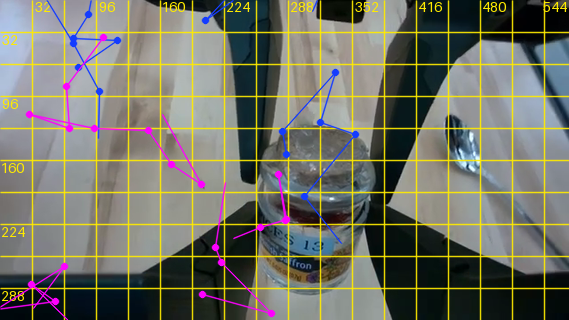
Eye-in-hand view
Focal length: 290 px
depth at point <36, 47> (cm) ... 26.9
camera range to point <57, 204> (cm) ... 21.6
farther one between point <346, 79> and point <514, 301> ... point <346, 79>
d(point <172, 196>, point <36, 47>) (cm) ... 20.2
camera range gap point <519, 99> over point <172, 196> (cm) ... 12.2
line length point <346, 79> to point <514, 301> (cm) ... 29.9
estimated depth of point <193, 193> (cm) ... 23.7
